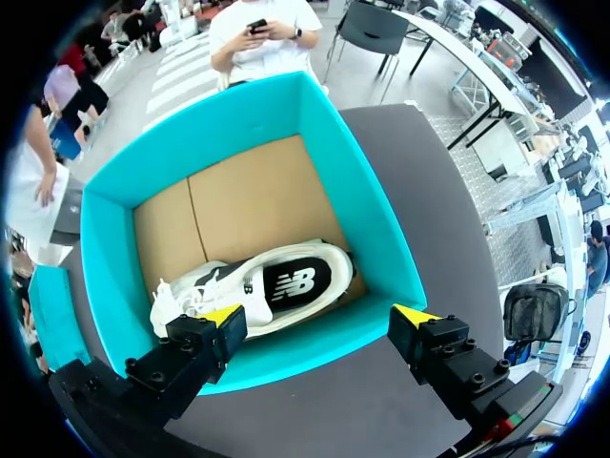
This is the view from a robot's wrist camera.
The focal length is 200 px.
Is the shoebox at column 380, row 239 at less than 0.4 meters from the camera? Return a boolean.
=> true
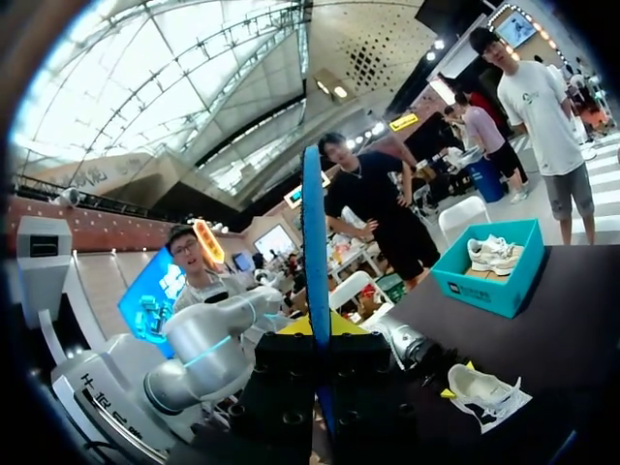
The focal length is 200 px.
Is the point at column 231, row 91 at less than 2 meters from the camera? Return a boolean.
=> false
